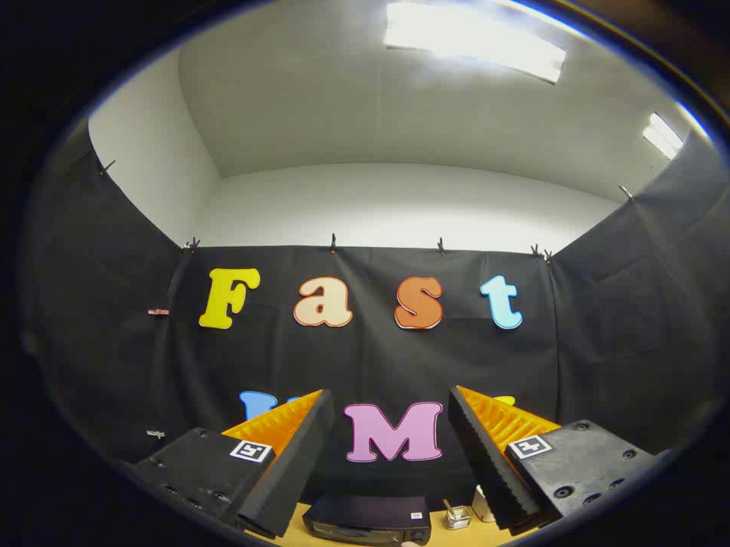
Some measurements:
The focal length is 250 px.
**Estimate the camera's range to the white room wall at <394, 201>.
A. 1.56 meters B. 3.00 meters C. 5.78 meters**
A. 1.56 meters

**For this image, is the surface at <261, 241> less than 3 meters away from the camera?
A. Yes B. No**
A. Yes

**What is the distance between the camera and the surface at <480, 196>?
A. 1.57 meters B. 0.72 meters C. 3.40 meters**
A. 1.57 meters

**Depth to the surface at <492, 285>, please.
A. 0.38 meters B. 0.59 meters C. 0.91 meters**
C. 0.91 meters

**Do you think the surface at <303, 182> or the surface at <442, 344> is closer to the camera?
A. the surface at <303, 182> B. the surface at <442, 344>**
B. the surface at <442, 344>

